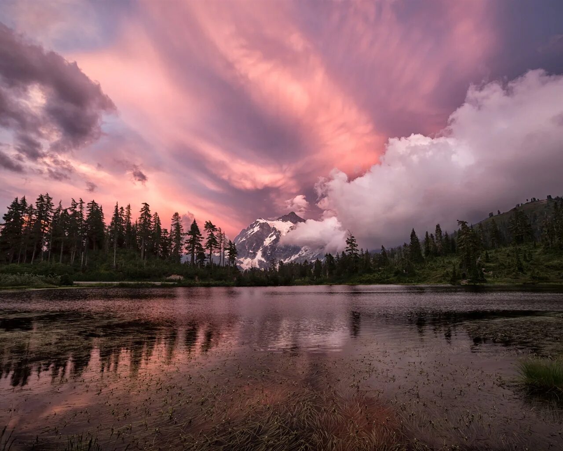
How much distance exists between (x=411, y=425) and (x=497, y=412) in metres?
3.94

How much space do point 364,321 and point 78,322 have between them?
1294 inches

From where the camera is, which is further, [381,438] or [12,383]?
[12,383]

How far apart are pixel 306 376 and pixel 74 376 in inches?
493

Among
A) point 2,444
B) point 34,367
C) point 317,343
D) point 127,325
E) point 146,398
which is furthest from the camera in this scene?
point 127,325

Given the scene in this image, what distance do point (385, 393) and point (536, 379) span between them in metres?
7.16

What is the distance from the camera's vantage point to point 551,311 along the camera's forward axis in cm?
3806

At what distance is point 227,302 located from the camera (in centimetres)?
5859

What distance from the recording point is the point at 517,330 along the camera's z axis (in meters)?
26.4

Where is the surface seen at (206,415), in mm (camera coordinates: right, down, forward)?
(-2814, 7181, 10758)

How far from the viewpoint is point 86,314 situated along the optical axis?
37.4 metres

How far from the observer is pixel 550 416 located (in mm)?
10531

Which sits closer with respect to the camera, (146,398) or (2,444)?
(2,444)

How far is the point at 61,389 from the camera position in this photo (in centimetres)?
1351

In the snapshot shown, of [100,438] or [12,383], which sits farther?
[12,383]

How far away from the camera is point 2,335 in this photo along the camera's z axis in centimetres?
2444

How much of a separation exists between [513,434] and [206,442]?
9.94 metres

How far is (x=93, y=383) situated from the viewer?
47.0 feet

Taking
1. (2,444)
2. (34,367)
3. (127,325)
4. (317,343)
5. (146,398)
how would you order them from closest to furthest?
(2,444), (146,398), (34,367), (317,343), (127,325)

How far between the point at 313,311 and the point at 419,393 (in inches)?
1264

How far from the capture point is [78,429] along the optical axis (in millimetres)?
9773

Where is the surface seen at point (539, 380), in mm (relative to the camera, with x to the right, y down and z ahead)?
(12015, 7201, 13273)

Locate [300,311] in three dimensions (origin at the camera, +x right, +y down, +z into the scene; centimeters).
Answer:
(299, 1344, 4453)
